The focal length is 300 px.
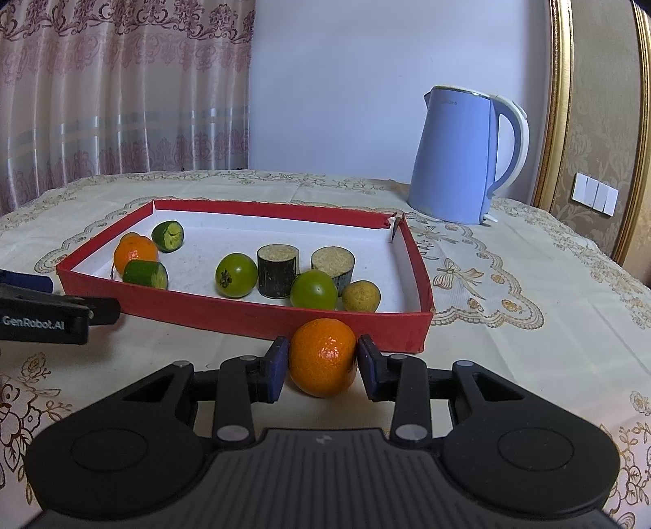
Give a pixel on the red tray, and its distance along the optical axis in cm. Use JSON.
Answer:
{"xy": [252, 315], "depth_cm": 18.5}

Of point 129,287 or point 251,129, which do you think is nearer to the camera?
point 129,287

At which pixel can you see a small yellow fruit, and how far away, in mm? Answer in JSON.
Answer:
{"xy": [361, 296], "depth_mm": 217}

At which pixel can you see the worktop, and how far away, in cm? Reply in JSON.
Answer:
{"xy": [508, 346], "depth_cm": 20.8}

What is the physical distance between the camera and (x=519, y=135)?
37.3cm

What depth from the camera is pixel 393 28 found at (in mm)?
841

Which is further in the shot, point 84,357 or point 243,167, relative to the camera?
point 243,167

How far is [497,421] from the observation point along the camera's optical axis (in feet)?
0.178

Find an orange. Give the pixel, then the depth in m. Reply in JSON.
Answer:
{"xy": [322, 357], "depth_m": 0.133}

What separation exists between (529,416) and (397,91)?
45.96 inches

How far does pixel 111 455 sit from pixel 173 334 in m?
0.167

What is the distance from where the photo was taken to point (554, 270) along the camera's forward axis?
34.4cm

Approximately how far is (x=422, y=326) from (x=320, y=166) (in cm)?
115.8

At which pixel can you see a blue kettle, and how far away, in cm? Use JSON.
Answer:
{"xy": [459, 156], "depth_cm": 43.3}

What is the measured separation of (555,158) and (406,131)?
21.82 inches

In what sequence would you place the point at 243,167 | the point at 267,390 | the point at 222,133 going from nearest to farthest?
the point at 267,390 < the point at 222,133 < the point at 243,167

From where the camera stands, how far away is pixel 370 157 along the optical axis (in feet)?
3.715

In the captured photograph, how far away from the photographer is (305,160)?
1.258 metres

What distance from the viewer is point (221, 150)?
1.255 meters

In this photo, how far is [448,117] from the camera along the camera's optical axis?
1.375 feet

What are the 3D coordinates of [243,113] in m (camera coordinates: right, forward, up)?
(-0.371, 1.256, 0.736)

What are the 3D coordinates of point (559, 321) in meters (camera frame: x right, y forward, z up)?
(0.240, 0.238, -0.052)
